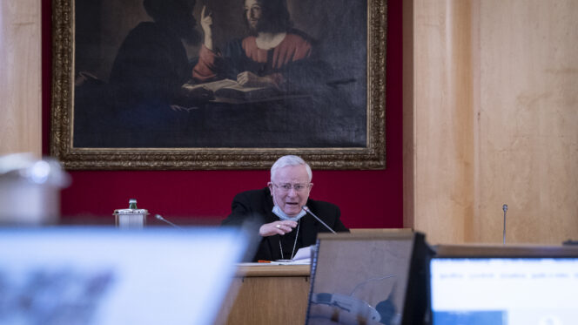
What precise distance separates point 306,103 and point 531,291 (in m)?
7.57

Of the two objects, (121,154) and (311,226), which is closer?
(311,226)

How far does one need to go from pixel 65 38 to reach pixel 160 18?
776 mm

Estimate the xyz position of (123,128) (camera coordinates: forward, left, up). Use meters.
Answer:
(9.92, 1.34, 0.27)

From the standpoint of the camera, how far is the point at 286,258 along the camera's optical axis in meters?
7.66

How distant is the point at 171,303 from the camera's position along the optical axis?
1396 millimetres

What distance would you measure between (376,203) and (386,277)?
7.49 meters

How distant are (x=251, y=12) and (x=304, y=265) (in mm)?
4622

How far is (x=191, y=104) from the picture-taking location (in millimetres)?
9937

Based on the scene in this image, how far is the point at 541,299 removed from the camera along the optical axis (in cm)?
250

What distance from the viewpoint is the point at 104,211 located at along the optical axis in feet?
33.0

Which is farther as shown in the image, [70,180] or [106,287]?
[70,180]

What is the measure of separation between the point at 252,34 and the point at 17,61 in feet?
6.19

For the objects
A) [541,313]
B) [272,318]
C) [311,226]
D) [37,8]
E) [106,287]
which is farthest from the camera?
[37,8]

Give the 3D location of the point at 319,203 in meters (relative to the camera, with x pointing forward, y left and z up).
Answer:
(7.97, -0.20, -0.27)

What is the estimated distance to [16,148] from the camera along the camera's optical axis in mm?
9281

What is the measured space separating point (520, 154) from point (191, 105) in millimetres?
2660

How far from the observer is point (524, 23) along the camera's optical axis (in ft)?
31.3

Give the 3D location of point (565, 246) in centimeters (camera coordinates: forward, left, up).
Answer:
(256, -58, -17)

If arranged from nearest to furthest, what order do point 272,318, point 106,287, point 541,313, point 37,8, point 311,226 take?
point 106,287 < point 541,313 < point 272,318 < point 311,226 < point 37,8

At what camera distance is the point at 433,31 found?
374 inches

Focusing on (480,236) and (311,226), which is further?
(480,236)

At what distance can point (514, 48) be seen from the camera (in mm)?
9555
